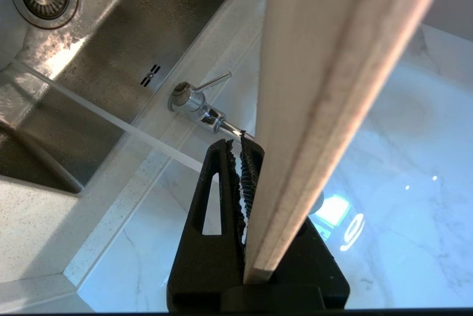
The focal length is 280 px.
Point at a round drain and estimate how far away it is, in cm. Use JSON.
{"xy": [47, 13], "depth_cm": 48.0}
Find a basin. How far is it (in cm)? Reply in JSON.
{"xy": [12, 131], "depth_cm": 52.4}
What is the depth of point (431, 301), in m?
0.472
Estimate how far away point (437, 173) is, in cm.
54.8
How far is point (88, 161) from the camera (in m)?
0.508
